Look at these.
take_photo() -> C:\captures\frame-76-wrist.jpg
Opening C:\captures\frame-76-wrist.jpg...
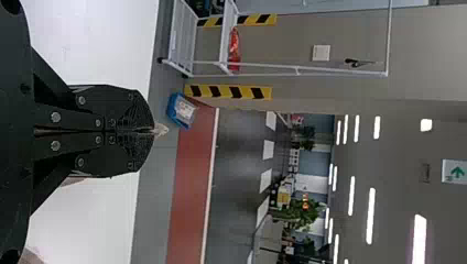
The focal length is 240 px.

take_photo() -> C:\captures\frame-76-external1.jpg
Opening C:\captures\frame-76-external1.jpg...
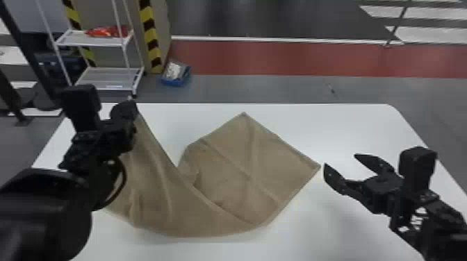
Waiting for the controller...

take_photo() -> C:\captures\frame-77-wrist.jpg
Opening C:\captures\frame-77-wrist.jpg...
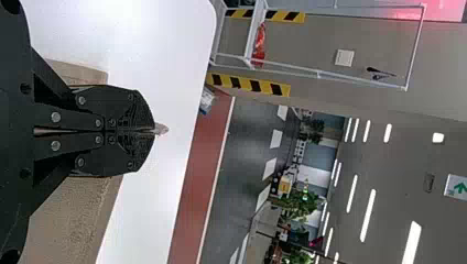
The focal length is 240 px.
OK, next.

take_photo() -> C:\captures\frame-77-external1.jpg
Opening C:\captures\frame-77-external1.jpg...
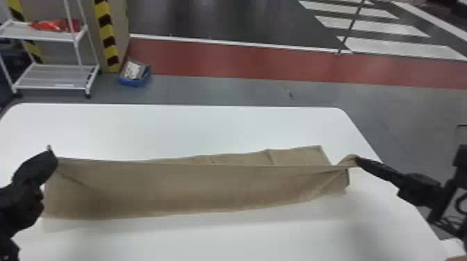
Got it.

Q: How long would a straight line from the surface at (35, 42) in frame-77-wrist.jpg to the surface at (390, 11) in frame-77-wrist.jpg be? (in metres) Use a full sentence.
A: The straight-line distance between the surface at (35, 42) in frame-77-wrist.jpg and the surface at (390, 11) in frame-77-wrist.jpg is 2.18 m.
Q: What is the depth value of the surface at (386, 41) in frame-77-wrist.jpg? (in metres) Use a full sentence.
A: The distance from the camera to the surface at (386, 41) in frame-77-wrist.jpg is 1.78 m.
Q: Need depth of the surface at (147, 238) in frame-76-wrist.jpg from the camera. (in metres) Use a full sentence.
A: The surface at (147, 238) in frame-76-wrist.jpg is at a depth of 1.89 m.
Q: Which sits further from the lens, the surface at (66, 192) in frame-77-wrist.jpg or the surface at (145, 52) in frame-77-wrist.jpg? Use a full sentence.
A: Checking the surface at (145, 52) in frame-77-wrist.jpg against the surface at (66, 192) in frame-77-wrist.jpg, the farther from the camera turns out to be the surface at (145, 52) in frame-77-wrist.jpg.
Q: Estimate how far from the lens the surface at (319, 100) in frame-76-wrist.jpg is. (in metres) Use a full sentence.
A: From the lens, the surface at (319, 100) in frame-76-wrist.jpg is about 1.91 m away.
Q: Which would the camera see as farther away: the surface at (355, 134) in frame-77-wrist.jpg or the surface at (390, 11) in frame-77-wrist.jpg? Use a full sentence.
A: For the surface at (355, 134) in frame-77-wrist.jpg versus the surface at (390, 11) in frame-77-wrist.jpg, the deeper object is the surface at (355, 134) in frame-77-wrist.jpg.
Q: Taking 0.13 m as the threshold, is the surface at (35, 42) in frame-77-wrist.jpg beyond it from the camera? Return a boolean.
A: true
